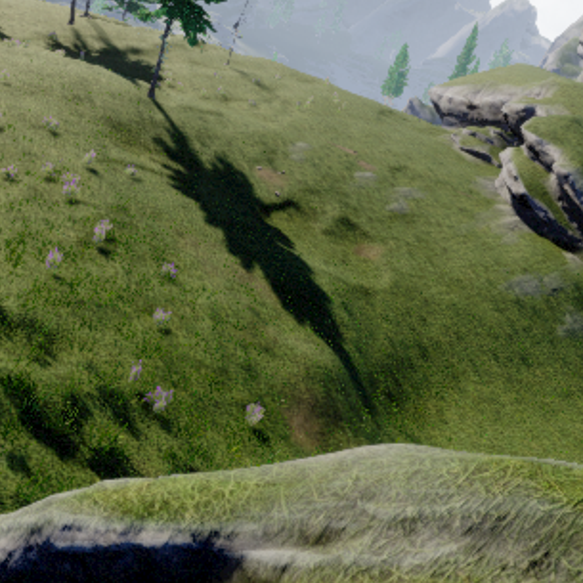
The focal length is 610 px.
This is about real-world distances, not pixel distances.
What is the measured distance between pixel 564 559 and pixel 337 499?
1342 millimetres

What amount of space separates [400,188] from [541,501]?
3753cm

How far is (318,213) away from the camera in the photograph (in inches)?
1386

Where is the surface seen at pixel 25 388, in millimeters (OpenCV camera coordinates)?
(-5365, 1861, 14796)

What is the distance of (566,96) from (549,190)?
15456 millimetres

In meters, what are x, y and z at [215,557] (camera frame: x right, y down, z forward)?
(-0.40, 1.55, 4.19)

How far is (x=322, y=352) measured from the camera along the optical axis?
81.5ft

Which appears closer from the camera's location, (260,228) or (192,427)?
(192,427)

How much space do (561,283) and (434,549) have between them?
109ft

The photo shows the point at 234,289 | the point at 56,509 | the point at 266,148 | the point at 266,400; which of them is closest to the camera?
the point at 56,509

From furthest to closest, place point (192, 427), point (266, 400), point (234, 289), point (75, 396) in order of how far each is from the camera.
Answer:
point (234, 289) > point (266, 400) > point (192, 427) > point (75, 396)

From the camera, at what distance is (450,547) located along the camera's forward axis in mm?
3321

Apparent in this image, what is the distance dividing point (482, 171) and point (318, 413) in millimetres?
29423

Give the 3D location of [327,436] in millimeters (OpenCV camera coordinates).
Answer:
(1428, 4808, 22221)

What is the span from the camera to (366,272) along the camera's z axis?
106ft

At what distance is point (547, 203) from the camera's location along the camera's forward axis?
3655 centimetres

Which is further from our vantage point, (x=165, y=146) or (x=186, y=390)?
(x=165, y=146)

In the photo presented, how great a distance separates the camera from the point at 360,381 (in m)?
25.4

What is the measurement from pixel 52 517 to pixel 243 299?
20.6 m

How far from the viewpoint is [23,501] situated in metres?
12.4

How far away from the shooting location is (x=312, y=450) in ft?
69.3

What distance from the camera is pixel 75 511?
16.0 ft

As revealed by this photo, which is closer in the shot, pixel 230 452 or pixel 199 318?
pixel 230 452
